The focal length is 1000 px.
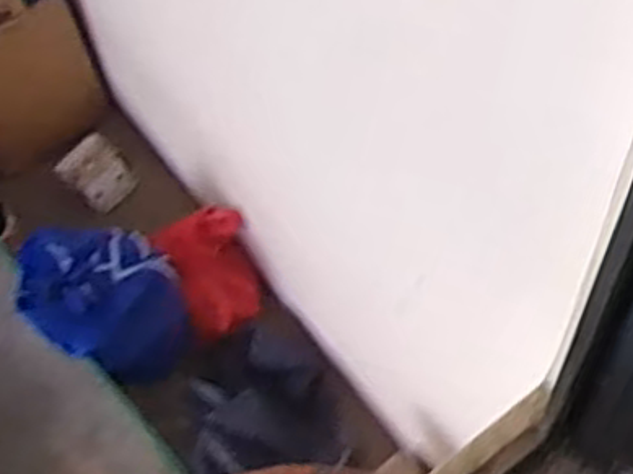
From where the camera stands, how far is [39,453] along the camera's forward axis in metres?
1.495

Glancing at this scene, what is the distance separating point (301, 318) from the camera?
1624 mm

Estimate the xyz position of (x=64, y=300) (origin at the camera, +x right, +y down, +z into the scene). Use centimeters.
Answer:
(-36.4, 9.2, 145.8)

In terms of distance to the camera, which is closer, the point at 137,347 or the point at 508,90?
the point at 137,347

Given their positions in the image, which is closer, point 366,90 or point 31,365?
point 31,365

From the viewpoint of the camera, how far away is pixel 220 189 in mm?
1722

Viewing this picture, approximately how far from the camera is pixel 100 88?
1.969 m

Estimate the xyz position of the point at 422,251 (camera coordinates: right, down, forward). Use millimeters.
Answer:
(182, 25, 1722)

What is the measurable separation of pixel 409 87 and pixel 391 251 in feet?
1.049

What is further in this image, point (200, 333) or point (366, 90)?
point (366, 90)

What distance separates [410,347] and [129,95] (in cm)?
67.1

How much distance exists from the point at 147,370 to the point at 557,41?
94.4 centimetres

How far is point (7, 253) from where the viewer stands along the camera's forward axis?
5.638 feet

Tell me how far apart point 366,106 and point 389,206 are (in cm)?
20.9

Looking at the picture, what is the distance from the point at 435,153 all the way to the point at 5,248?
0.765m

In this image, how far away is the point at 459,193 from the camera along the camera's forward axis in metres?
1.755

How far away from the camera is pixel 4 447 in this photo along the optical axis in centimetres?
149.0

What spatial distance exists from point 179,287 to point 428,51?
65.5 centimetres

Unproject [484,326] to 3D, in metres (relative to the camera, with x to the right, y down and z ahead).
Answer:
(0.273, 0.146, 1.619)

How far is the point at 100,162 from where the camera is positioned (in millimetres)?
1745

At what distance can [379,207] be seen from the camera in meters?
1.744
